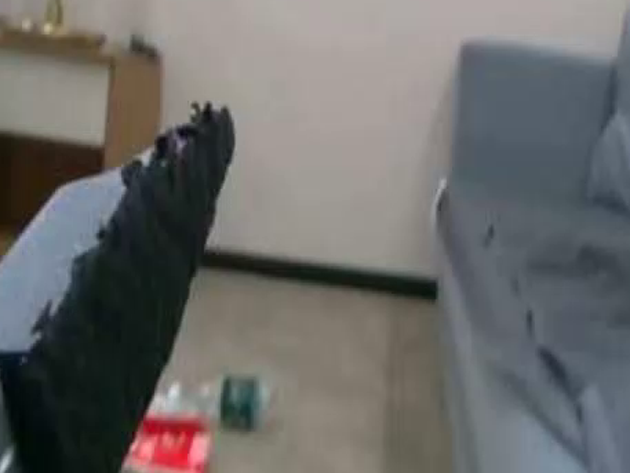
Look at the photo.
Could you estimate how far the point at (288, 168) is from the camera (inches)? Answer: Close to 78.7 in.
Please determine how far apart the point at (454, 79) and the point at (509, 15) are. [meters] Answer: It's about 0.214 m.
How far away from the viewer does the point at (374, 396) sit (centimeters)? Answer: Its depth is about 140.1 cm.
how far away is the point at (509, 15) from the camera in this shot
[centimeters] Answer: It's about 185.6 cm away.
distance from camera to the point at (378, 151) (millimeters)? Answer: Roughly 1959 mm from the viewpoint.
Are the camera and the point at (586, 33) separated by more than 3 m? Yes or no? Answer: No
